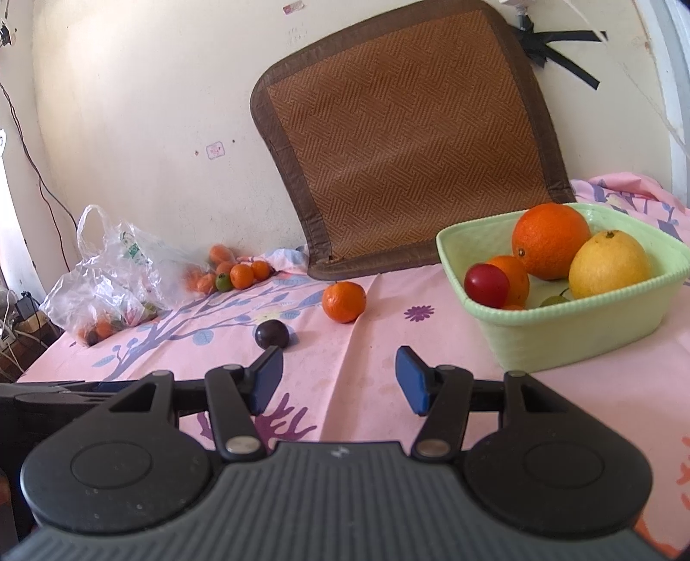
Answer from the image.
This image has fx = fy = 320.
[request] Consider two claims. First: the red fruit at 487,285 is farther from the lens than the orange at 343,300. Second: the orange at 343,300 is farther from the lens than the red fruit at 487,285. Which one is correct, the second claim or the first claim?
[reply] The second claim.
[request] Suppose a leash fixed at the camera lets a toy go as far as the red fruit at 487,285 at most. Could the toy get to the orange at 343,300?
[reply] No.
[request] A gripper sweeps horizontally across the image from the left edge to the right edge. Which does it pass first, the red fruit at 487,285 or the orange at 343,300?
[reply] The orange.
[request] Drawing a vertical line through the red fruit at 487,285, how many of the orange at 343,300 and the red fruit at 487,285 lie strictly to its right in the picture: none or one?
[reply] None.
[request] If the camera had to dodge the plastic bag at 118,287, which way should it dodge, left or right?
[reply] Right.
